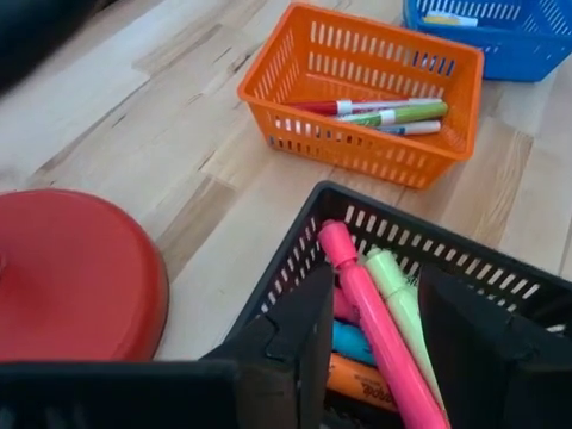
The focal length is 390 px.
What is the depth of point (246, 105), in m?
0.313
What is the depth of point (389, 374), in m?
0.188
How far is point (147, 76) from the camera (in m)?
0.317
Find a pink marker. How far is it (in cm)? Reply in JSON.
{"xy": [370, 322], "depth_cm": 20.0}
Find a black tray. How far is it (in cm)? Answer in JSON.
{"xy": [555, 292], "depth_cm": 20.4}
